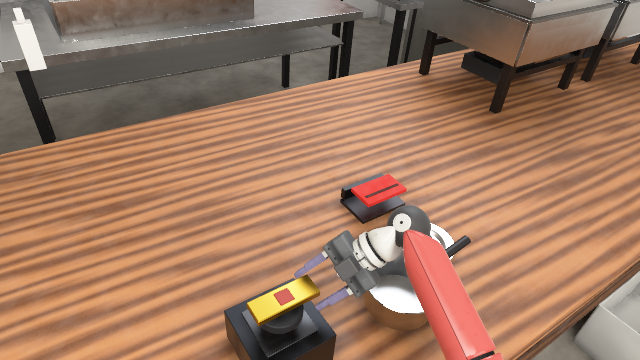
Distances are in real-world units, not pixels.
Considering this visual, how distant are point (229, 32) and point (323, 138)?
1.056 metres

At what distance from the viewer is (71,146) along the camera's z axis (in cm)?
140.0

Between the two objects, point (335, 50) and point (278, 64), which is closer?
point (335, 50)

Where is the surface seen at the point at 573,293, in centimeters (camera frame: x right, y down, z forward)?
(61.7, 27.6, 104.3)

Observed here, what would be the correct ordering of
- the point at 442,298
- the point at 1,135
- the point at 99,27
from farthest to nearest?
the point at 1,135 → the point at 99,27 → the point at 442,298

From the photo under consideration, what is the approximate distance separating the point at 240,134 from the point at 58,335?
0.845 metres

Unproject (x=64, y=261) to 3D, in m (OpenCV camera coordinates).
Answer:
(-0.610, 0.195, 1.024)

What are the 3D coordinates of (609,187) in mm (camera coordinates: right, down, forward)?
(949, 25, 1406)

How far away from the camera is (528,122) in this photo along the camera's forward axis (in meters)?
1.730

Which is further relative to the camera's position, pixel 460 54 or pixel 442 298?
pixel 460 54

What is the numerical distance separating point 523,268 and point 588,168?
62.6cm

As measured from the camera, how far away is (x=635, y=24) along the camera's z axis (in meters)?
1.980

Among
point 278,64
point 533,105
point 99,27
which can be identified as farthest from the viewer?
point 278,64

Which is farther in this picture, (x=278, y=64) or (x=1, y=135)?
(x=278, y=64)

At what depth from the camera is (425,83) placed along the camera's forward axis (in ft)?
6.462

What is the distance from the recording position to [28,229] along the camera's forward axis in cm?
109.8

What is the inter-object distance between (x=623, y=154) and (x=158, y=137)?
167.6cm

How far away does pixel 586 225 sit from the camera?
1.247 m

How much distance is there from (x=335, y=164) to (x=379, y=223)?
298 millimetres

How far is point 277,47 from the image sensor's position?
8.662ft

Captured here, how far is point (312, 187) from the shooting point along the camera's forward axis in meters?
1.308

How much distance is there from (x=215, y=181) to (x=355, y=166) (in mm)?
450

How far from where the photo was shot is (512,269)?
1.093 m
